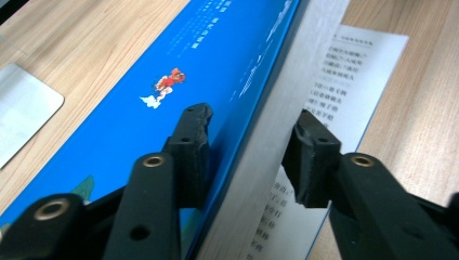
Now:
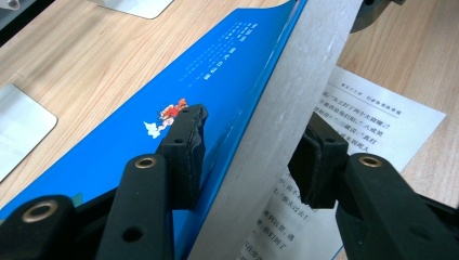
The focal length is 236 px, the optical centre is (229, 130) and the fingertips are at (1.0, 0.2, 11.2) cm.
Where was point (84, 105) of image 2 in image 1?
[92, 84]
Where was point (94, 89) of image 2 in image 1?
[102, 68]
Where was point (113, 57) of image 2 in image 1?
[119, 36]
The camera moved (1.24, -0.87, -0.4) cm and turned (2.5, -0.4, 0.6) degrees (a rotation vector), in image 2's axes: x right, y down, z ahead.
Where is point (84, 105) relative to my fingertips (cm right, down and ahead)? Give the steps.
In image 1: (92, 84)
Lens distortion: small, but the point shifts too little to triangulate reliably
Estimated depth ≈ 23.9 cm
Right of the camera = (x - centre x) * depth / focal length = (84 - 229) * 23.9 / 236 = -14.7 cm
Down from the camera = (y - centre y) * depth / focal length = (105 - 130) * 23.9 / 236 = -2.5 cm
From the fingertips = (right, down, depth) - fingertips = (-14.7, -2.5, 23.9) - (1.0, 0.2, 11.2) = (-15.7, -2.7, 12.7) cm
Between the fingers? no
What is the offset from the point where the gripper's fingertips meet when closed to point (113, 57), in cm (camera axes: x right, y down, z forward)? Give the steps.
In image 1: (119, 36)
Lens distortion: small
Corrected for the turn = (119, 36) rotated by (-2.5, 0.4, -0.6) degrees = (122, 49)
Parallax in x = 122 - 113 = 9 px, too small to triangulate
Estimated depth ≈ 26.8 cm
Right of the camera ≈ -13.4 cm
Down from the camera ≈ -8.3 cm
From the fingertips = (right, down, depth) - fingertips = (-13.4, -8.3, 26.8) - (1.0, 0.2, 11.2) = (-14.4, -8.5, 15.6) cm
Between the fingers? no
